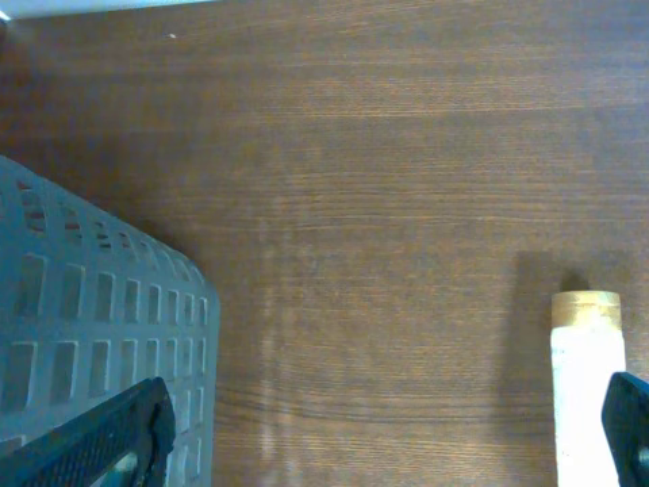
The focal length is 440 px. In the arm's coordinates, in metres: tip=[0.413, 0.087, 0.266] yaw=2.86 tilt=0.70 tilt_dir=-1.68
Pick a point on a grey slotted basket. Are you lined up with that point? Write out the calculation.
Grey slotted basket: pixel (89, 310)
Where the gripper would land, going straight down: (436, 362)
Error right in the picture ≈ -0.167 m
Error up in the picture ≈ 0.029 m
Picture right, in the arm's axes = (cos(yaw), sin(yaw)) = (cos(2.86), sin(2.86)) = (-0.961, 0.278)
Picture up, in the arm's axes = (-sin(yaw), cos(yaw)) = (-0.278, -0.961)
Move = error right × picture right + error up × picture up = -0.167 × (-0.961, 0.278) + 0.029 × (-0.278, -0.961) = (0.152, -0.074) m
Goal = tip + move = (0.413, 0.087) + (0.152, -0.074) = (0.565, 0.013) m
Distance to move = √(0.152² + (-0.074)²) = 0.169 m
Lined up (within 0.02 m)? 0.169 ≥ 0.02, so no
